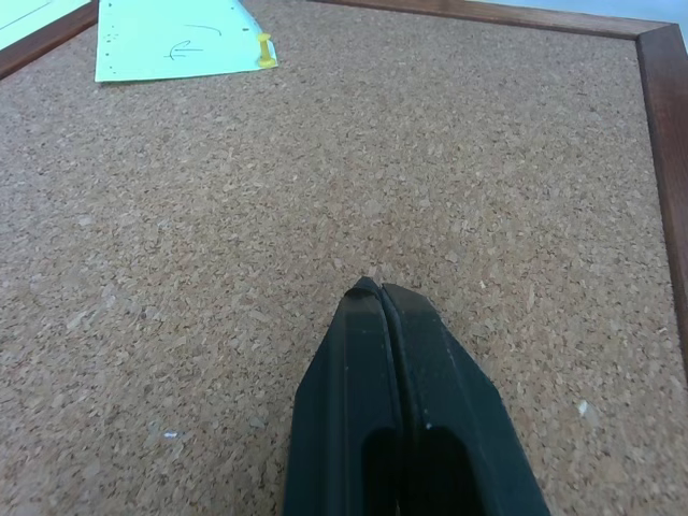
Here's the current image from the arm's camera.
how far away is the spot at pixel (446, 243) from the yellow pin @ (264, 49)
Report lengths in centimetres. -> 13.6
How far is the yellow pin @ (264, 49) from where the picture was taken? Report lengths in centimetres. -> 19.5
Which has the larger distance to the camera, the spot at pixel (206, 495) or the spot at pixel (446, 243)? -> spot at pixel (446, 243)
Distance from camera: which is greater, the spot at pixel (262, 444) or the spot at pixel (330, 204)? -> spot at pixel (330, 204)
